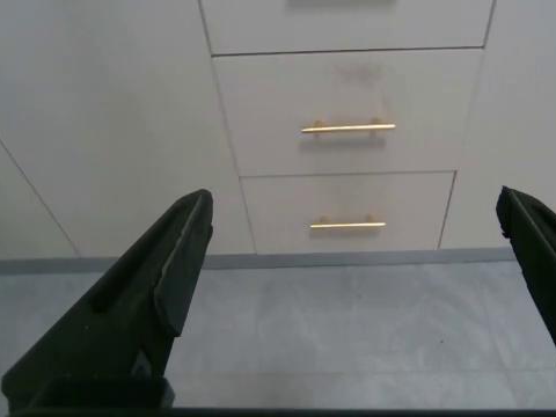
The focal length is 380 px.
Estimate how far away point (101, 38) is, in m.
0.54
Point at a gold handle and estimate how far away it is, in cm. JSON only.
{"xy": [371, 224], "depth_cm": 79.2}
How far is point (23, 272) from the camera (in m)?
0.95
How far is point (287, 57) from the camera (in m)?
0.57
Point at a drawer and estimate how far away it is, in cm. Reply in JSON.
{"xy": [399, 200], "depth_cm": 77.4}
